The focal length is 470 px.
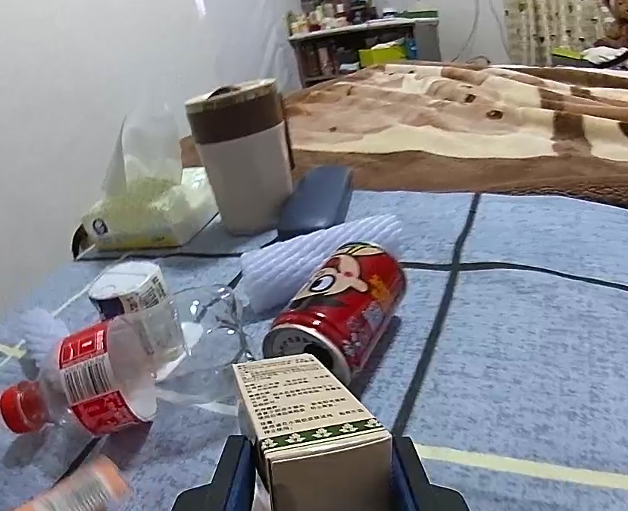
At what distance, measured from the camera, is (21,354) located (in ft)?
1.082

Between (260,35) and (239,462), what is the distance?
2369mm

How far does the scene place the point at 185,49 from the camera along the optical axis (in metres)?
1.752

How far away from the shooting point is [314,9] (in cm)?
241.6

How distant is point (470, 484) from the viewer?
0.166 meters

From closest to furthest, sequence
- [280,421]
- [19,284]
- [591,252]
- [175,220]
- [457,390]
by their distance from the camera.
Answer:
[280,421] < [457,390] < [591,252] < [175,220] < [19,284]

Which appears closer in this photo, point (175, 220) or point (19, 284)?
point (175, 220)

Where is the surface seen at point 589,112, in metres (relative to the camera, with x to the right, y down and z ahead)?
(0.549, -0.313, 0.798)

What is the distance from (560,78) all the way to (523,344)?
1.477 metres

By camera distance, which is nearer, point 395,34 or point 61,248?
point 61,248

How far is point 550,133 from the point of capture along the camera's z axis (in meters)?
0.740

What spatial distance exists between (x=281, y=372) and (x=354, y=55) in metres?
2.525

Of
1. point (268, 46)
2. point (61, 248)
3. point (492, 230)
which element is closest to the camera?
point (492, 230)

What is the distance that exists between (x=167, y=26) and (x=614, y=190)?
5.697 feet

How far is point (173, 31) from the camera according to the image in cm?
167.3

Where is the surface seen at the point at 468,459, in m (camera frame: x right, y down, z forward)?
(0.066, 0.084, 0.176)

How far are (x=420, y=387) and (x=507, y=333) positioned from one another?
0.064 m

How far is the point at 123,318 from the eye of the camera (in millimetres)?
243

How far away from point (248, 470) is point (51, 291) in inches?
16.34

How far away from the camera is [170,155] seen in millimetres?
445

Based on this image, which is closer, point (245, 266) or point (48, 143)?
point (245, 266)

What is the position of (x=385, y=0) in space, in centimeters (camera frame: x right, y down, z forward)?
(40.6, -151.5, 243.1)

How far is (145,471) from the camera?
0.204 meters
